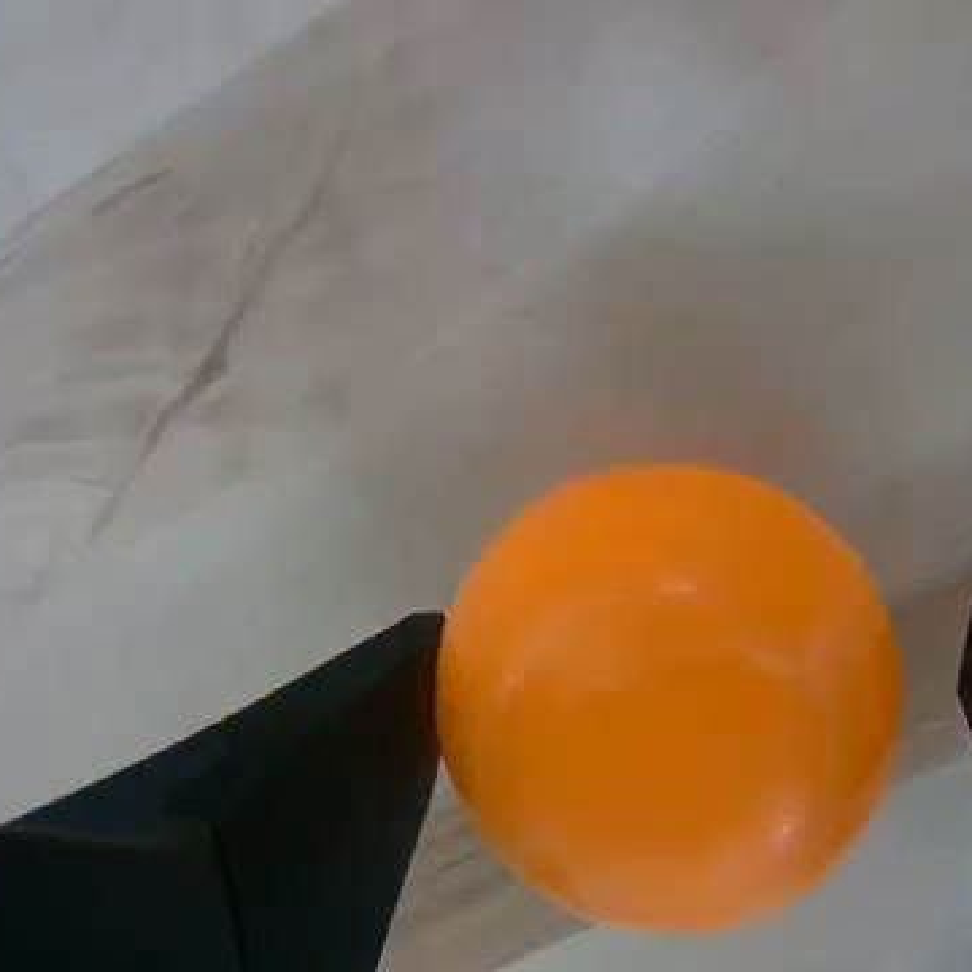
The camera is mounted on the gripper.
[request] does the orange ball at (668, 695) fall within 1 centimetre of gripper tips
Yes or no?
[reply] no
